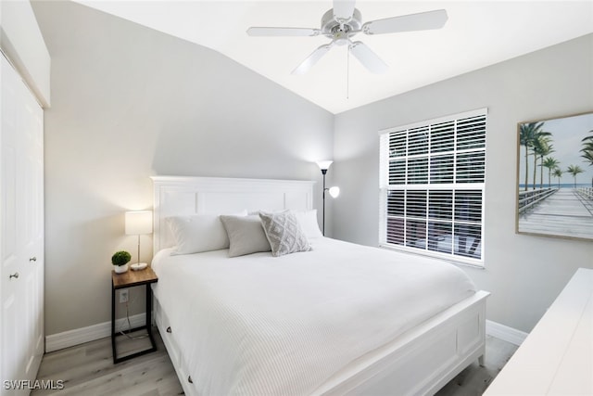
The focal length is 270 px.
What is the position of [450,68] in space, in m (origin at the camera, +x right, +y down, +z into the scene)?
(1.54, -1.30, 2.72)

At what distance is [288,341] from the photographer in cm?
114

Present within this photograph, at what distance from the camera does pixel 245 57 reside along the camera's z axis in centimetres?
318

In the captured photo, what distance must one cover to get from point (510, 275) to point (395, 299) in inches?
65.6

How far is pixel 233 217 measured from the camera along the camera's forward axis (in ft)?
8.58

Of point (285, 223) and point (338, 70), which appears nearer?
point (285, 223)

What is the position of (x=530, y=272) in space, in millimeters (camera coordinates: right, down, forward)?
(2028, 642, 2365)

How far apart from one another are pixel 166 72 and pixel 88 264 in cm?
201

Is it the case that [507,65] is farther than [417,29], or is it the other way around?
[507,65]

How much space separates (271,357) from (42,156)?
2.44 metres

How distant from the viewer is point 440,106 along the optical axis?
296 cm

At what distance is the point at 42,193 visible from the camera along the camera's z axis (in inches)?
86.3

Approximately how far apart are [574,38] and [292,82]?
2662mm

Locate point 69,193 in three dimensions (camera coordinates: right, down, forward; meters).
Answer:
(-1.97, -0.04, 2.38)

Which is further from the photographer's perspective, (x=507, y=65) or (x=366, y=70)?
(x=366, y=70)

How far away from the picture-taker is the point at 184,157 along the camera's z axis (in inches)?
116

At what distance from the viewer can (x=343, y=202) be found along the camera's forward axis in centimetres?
412

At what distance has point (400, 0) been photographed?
209cm

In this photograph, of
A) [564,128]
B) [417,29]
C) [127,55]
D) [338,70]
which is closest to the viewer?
[417,29]

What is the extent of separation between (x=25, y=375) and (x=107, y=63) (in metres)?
2.47

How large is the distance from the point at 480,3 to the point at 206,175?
2.86m

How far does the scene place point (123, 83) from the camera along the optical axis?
2596 mm

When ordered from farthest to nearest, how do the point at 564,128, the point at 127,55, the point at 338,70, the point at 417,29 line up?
the point at 338,70 → the point at 127,55 → the point at 564,128 → the point at 417,29
